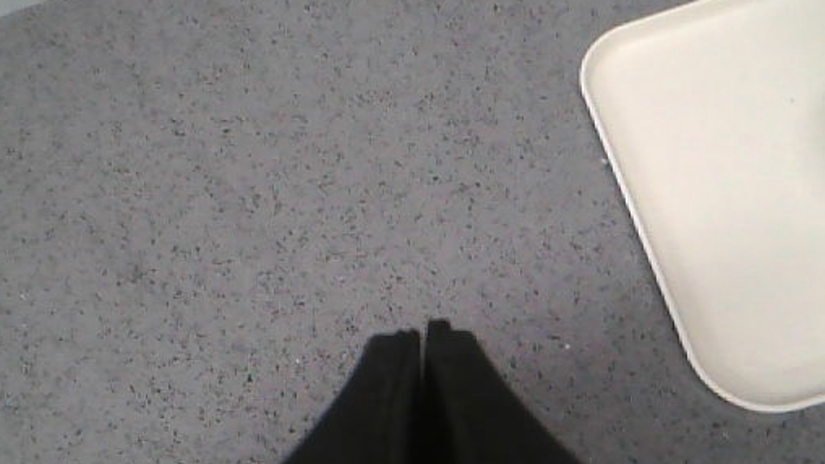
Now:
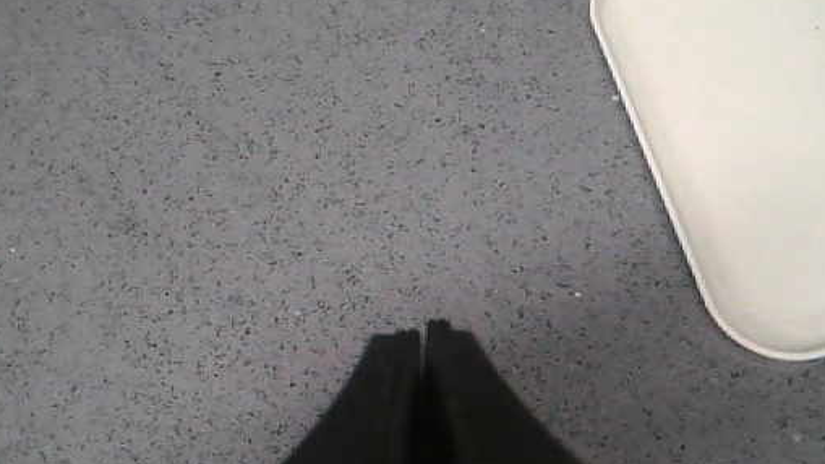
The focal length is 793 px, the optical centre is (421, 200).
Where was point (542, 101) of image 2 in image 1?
[534, 162]
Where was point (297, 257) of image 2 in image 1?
[299, 306]
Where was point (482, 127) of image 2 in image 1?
[477, 185]
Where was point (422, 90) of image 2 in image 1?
[421, 149]
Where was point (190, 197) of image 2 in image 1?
[197, 247]
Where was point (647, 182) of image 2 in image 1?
[633, 240]
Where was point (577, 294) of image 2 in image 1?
[567, 346]
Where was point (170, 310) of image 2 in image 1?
[175, 357]
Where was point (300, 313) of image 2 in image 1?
[301, 361]
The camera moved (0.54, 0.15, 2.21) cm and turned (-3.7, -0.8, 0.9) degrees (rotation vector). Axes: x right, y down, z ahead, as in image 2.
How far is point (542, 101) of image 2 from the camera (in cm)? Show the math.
Match in image 1: (534, 162)
Lens distortion: small
Corrected for the turn = (534, 162) rotated by (3.7, 0.8, -0.9) degrees = (545, 108)
Disparity in y = 108 - 101 = 7 px, too small to triangulate
Depth: about 41.3 cm
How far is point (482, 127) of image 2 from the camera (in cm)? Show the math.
Match in image 1: (477, 185)
Lens distortion: small
Corrected for the turn = (477, 185) rotated by (3.7, 0.8, -0.9) degrees = (488, 133)
Disparity in x = 488 - 482 = 6 px, too small to triangulate
Depth: about 41.6 cm
